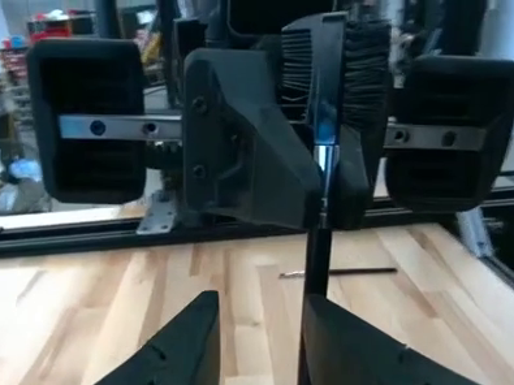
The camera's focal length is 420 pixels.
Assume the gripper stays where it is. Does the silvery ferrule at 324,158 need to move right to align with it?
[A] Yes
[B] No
B
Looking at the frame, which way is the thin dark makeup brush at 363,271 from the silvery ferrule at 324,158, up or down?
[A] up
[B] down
B
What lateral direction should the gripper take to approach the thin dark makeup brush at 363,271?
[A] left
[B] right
B
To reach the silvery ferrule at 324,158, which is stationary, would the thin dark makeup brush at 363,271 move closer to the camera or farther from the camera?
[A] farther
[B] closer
B
